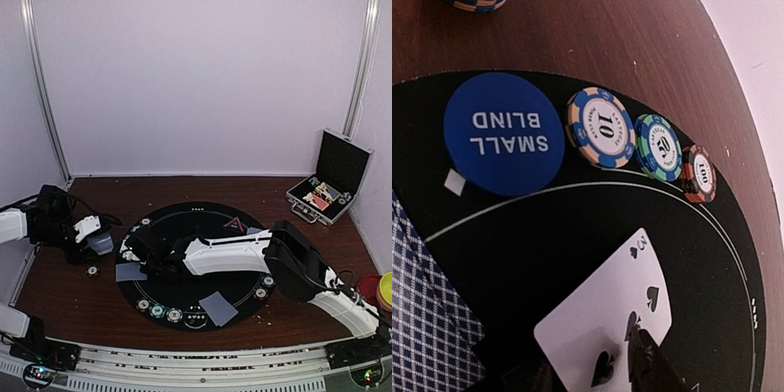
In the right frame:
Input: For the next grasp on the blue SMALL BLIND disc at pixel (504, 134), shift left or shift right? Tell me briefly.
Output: My answer: left.
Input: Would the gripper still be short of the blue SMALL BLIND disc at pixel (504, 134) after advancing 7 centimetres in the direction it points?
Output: No
